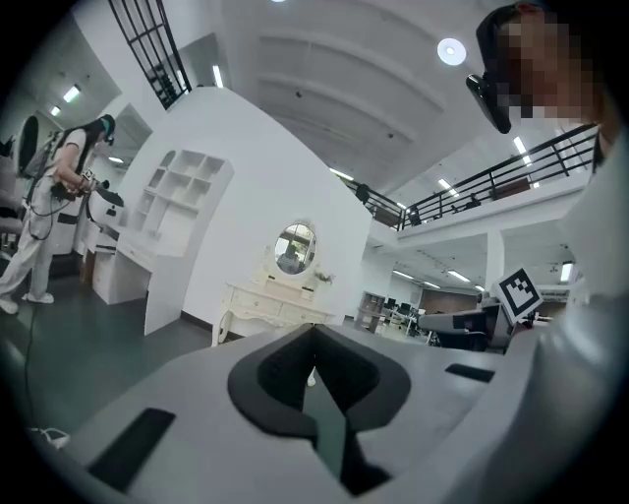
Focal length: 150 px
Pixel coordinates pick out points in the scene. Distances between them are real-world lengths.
Input: I want to know how far point <429, 210> is from point <211, 181>.
Output: 14.7 feet.
Input: What's the z-distance of point <241, 145> from the camera?
Output: 5.4 feet.
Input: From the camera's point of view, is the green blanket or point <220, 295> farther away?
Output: No green blanket in view, so I can't say.
